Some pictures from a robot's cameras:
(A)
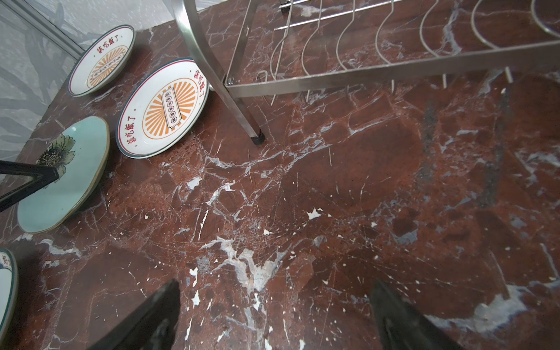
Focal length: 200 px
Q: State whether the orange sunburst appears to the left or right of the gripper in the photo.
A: Left.
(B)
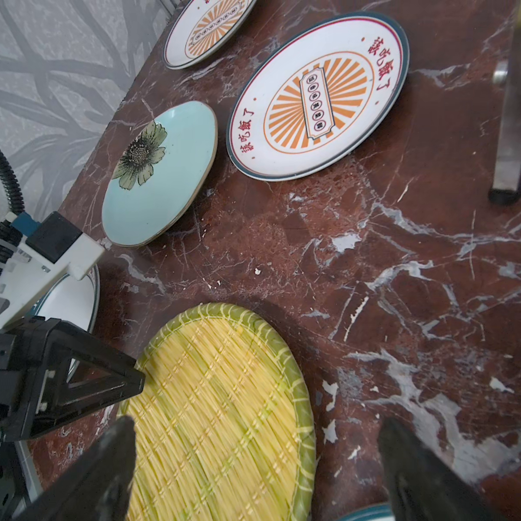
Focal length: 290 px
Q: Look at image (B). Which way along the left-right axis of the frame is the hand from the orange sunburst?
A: Left.
